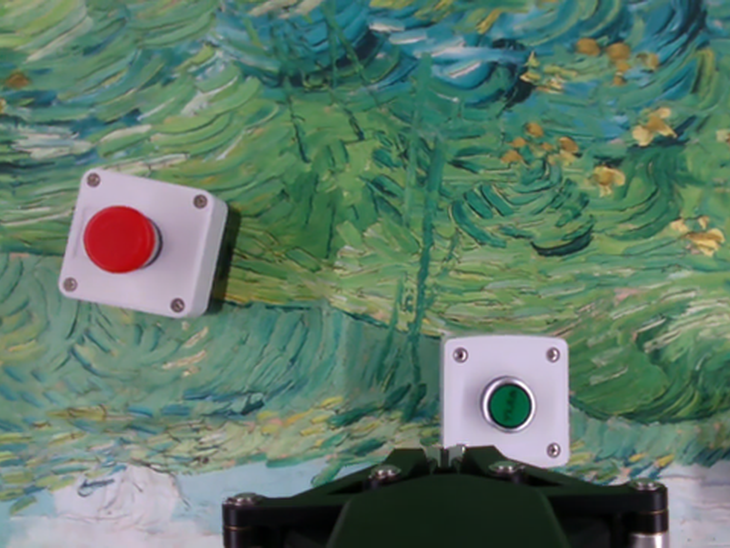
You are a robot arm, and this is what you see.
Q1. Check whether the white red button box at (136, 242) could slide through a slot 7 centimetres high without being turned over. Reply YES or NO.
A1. NO

